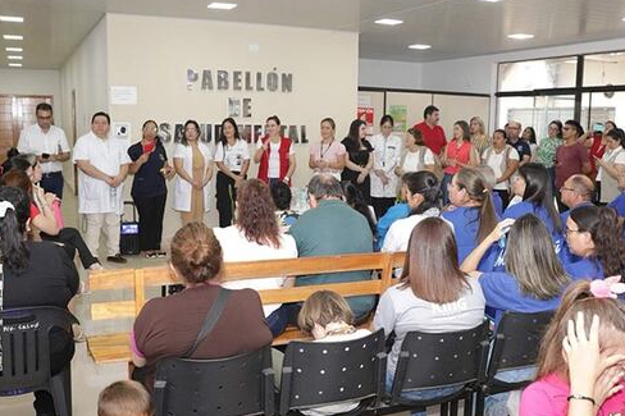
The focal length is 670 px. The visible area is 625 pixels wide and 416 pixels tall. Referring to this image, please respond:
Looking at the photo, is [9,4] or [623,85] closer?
[9,4]

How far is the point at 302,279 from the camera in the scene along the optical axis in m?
4.00

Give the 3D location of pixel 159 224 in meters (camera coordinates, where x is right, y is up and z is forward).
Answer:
(-1.86, -0.21, 8.21)

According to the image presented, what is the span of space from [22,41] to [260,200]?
11.3 meters

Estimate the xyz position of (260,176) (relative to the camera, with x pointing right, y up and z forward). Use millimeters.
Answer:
(-665, 411, 8680)

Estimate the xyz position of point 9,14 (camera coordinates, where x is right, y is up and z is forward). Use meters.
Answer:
(-4.25, 2.71, 9.66)

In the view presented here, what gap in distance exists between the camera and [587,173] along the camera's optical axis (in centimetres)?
918

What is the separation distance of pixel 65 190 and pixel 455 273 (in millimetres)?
14497

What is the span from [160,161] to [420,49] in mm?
6696

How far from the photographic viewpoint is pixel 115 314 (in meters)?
3.31

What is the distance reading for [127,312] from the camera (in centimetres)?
333

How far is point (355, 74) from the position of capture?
10.1 m

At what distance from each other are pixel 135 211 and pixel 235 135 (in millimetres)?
1642

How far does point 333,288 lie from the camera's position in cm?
363

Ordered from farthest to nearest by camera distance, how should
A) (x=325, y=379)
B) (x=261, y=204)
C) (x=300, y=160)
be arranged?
(x=300, y=160)
(x=261, y=204)
(x=325, y=379)

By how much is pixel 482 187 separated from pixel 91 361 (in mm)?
2871

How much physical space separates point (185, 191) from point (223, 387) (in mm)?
6191

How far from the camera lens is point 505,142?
1019 cm

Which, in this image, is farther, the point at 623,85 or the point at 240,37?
the point at 623,85

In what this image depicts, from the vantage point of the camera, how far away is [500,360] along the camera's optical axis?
3097mm

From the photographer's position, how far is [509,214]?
14.8 feet

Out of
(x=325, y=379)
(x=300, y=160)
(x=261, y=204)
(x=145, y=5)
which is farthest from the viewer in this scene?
(x=300, y=160)

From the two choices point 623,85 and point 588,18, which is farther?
point 623,85
